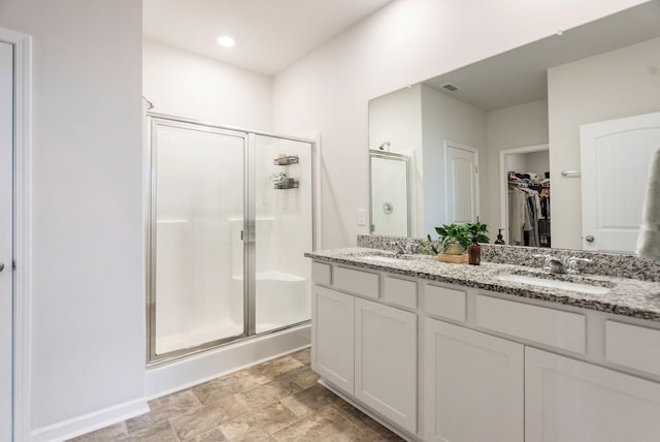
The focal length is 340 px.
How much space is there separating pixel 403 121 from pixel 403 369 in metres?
1.58

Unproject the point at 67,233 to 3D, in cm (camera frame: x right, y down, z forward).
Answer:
(-138, 7, 177)

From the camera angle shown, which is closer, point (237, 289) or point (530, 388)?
point (530, 388)

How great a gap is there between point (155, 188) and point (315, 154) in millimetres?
1360

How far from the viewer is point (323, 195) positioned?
3021 mm

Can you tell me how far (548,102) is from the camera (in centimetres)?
169

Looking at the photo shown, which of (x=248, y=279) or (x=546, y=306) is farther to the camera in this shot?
(x=248, y=279)

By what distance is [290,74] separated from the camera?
3.39 meters

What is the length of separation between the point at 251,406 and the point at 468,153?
2007mm

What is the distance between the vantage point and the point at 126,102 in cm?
194

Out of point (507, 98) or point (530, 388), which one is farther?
point (507, 98)

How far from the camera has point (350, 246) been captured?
2770mm

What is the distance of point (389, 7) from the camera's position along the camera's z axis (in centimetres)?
240

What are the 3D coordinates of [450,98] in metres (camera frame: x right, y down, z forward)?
(0.75, -0.76, 2.11)

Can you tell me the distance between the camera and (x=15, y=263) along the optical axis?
1612 millimetres

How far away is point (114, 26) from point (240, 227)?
1.53 m

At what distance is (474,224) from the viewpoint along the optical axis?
1943mm

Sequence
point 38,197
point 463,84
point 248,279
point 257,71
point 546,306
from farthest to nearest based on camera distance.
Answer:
point 257,71 > point 248,279 > point 463,84 > point 38,197 > point 546,306

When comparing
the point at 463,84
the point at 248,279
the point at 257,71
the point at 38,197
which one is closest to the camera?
the point at 38,197

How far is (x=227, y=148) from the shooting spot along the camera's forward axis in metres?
2.72

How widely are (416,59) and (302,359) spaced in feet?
7.79

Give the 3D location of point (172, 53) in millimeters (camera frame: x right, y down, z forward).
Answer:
(-1408, -1500, 3018)

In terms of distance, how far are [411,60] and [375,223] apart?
3.79 feet
